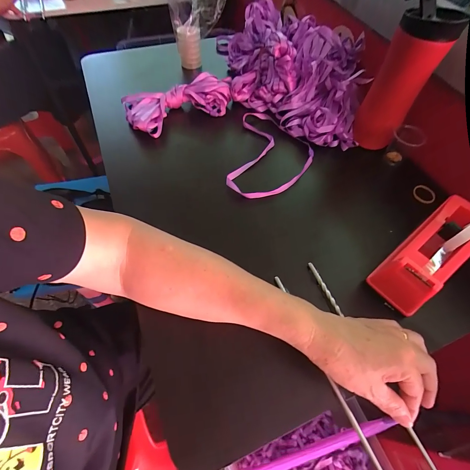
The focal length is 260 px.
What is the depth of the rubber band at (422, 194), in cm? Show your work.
Edge pixels: (412, 194), (435, 194)
True span: about 3.6 cm
Span in pixels = 435 - 412 = 23 px
Distance from the camera = focal length * true span / span in pixels = 260 * 3.6 / 23 = 40.7 cm
